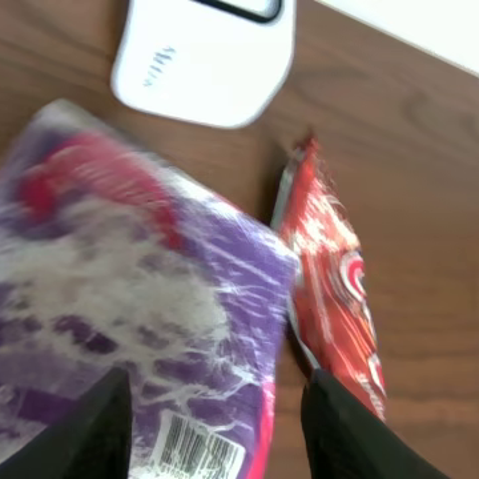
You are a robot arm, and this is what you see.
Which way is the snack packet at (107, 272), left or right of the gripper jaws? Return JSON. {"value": "left"}
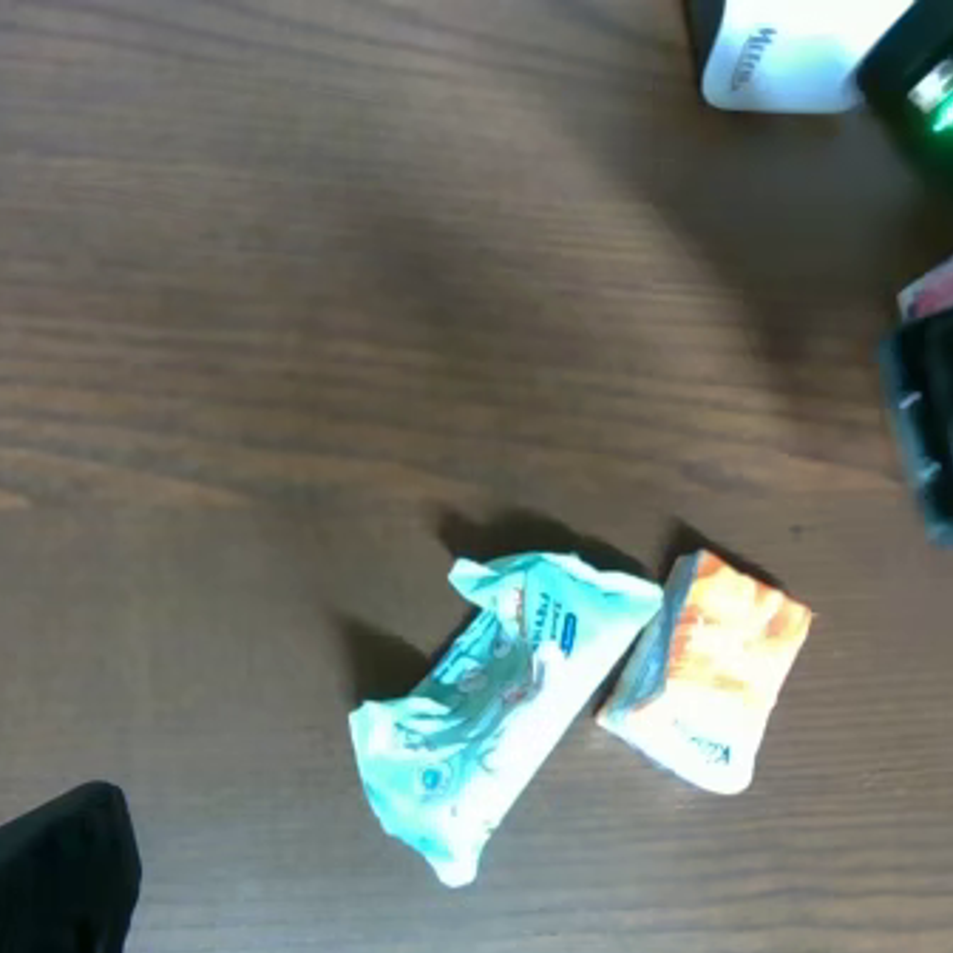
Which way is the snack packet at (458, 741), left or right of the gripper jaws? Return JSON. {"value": "left"}
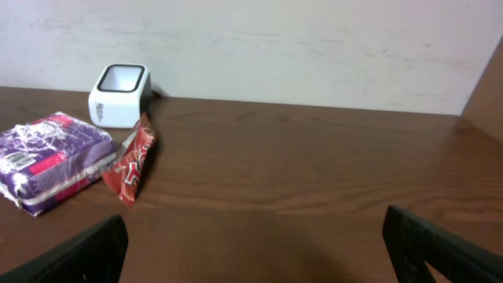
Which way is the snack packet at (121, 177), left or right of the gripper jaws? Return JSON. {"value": "left"}
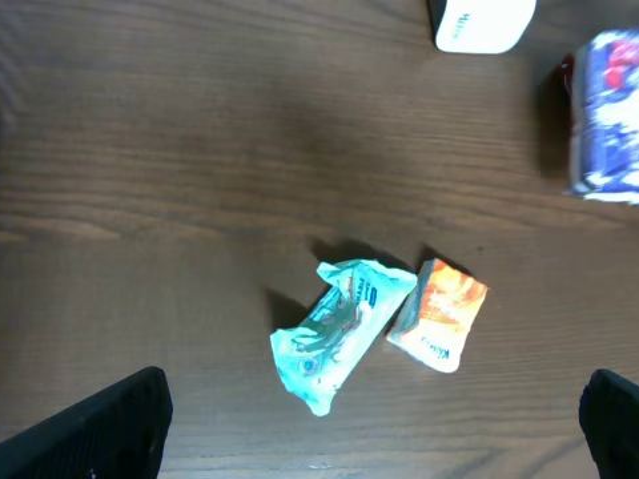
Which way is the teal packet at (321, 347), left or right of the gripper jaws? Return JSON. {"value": "left"}
